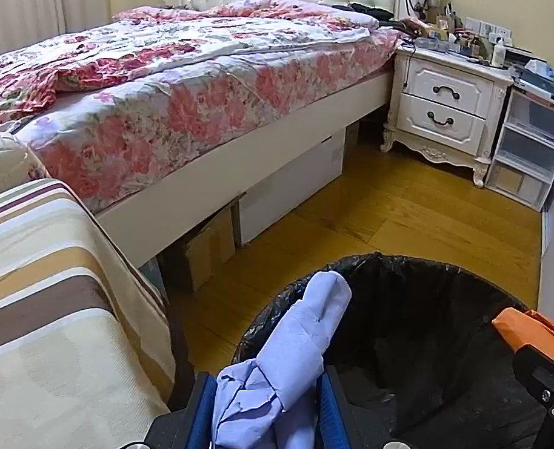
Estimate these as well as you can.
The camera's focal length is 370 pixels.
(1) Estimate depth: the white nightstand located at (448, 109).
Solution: 1.49 meters
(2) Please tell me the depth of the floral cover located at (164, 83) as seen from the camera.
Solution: 0.65 meters
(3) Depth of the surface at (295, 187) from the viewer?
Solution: 1.30 meters
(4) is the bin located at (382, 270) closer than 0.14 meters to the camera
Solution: No
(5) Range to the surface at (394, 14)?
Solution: 1.70 meters
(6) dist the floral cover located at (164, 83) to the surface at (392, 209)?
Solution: 1.00 meters
